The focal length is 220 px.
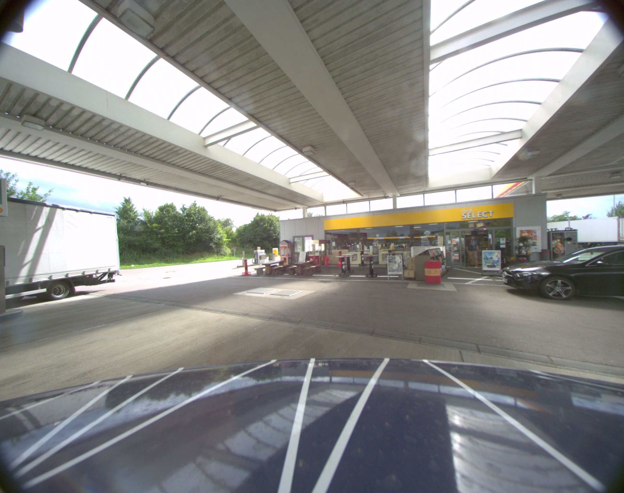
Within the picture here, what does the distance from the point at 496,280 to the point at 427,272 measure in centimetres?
382

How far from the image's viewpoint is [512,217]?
12.1 metres

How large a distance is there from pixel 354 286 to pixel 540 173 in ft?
35.1

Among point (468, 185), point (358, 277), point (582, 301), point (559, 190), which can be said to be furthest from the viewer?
point (559, 190)

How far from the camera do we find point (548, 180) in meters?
12.5

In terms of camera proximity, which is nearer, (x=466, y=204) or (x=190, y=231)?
(x=466, y=204)

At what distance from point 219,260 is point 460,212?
28.6 meters

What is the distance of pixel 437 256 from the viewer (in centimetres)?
1032

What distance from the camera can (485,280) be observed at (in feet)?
31.9

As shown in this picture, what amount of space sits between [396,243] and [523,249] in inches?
452

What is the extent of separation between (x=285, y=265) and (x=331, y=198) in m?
6.58

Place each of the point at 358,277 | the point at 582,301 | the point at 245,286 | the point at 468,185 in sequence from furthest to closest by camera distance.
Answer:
1. the point at 468,185
2. the point at 358,277
3. the point at 245,286
4. the point at 582,301

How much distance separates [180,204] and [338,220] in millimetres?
25503

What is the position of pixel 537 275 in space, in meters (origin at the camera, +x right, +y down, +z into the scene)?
(6.23, 0.74, 6.10)

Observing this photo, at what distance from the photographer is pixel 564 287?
5874mm

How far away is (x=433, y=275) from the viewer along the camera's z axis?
8.65m

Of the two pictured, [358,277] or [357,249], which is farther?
[357,249]

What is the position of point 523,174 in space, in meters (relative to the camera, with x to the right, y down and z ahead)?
(10.56, -3.75, 11.01)

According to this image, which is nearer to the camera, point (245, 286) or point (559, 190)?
point (245, 286)

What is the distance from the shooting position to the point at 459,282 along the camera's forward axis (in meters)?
9.48

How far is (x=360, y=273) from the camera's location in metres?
13.5

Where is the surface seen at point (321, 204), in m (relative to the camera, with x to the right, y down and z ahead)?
(0.70, -3.54, 17.63)

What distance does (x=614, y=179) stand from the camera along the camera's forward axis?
1181 cm
